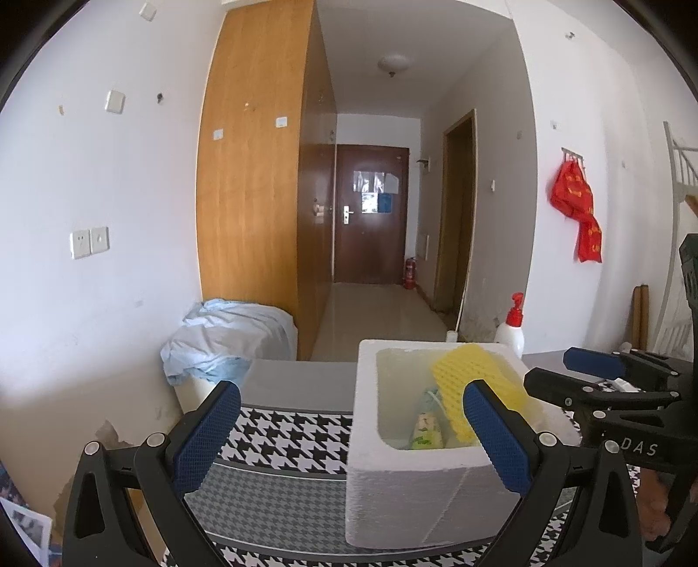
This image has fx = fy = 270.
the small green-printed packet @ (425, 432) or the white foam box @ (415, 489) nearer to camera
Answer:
the white foam box
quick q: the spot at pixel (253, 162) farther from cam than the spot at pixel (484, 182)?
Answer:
no
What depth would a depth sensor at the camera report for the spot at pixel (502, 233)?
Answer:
roughly 1518 mm
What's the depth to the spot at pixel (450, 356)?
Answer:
roughly 269 mm
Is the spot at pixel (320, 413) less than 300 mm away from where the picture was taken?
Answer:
no
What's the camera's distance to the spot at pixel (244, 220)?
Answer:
roughly 1275 mm
